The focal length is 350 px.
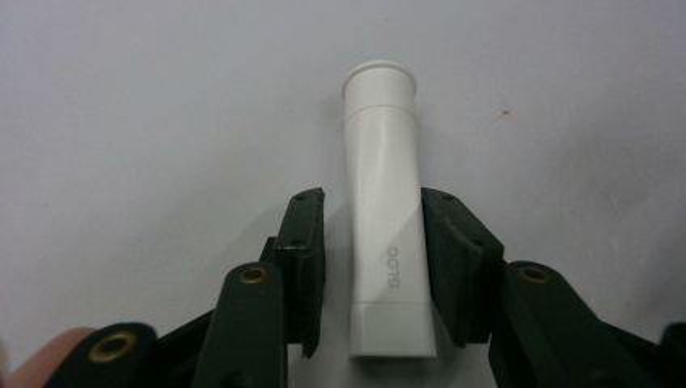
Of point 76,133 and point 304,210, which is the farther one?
point 76,133

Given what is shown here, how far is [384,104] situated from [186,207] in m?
0.076

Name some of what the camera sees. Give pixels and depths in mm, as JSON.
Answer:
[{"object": "white glue tube", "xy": [382, 210], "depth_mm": 83}]

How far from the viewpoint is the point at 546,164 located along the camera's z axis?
0.130 metres

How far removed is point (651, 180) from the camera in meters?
0.126

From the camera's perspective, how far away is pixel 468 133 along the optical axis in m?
0.136

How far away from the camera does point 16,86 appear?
14.7 centimetres

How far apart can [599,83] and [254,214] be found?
152mm

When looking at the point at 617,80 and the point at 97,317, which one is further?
the point at 617,80

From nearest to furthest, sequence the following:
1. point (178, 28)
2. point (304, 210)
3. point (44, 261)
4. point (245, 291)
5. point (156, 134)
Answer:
point (245, 291)
point (304, 210)
point (44, 261)
point (156, 134)
point (178, 28)

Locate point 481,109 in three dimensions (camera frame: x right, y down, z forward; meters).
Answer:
(0.056, -0.035, 0.142)

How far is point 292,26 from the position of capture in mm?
166

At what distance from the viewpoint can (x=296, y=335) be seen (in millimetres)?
73

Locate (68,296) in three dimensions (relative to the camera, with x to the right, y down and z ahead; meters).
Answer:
(-0.084, 0.031, 0.107)

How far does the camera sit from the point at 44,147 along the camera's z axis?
0.437ft

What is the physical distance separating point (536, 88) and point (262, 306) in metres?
0.145

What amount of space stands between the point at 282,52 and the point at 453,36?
8.0cm

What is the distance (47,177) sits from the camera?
0.417 feet
